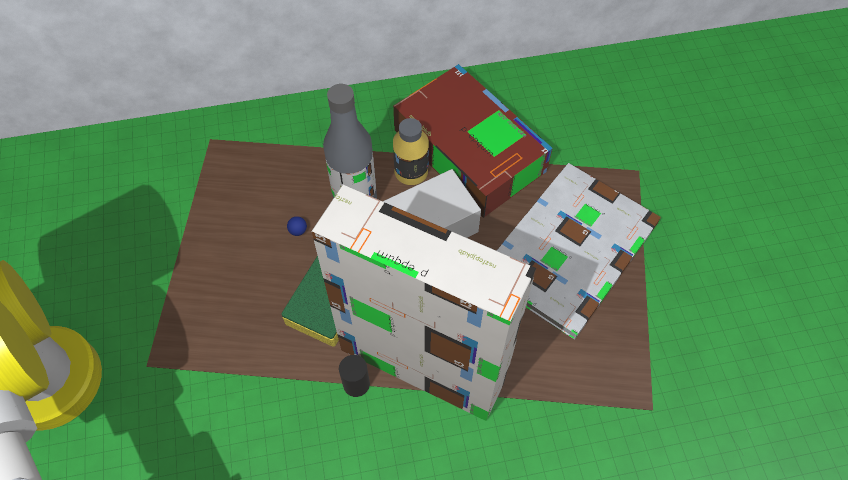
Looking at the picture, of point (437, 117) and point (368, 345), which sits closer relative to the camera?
point (368, 345)

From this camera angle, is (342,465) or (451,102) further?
(451,102)

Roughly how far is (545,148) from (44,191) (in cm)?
70.2

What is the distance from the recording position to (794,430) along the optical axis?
36.31 inches

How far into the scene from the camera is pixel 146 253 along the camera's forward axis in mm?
1040

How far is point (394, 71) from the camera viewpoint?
1431mm

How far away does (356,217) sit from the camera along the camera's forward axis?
718mm

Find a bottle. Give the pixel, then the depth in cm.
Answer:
[410, 152], 102.9 cm

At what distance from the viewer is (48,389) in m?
0.894

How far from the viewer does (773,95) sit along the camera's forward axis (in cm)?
117.5

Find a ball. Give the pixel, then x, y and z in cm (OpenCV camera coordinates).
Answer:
(296, 226), at (-17.0, -1.8, 103.1)

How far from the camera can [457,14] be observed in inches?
52.70

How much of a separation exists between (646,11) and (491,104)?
0.516m

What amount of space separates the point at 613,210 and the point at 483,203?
0.588ft

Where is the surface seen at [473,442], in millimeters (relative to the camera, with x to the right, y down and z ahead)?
(58, 239, 915)

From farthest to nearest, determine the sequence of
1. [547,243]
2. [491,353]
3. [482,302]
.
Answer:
[547,243] > [491,353] > [482,302]

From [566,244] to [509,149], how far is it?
0.493 feet

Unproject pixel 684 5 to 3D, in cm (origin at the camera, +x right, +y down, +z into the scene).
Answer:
(48.3, -43.5, 143.5)

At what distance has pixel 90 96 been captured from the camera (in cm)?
133.1
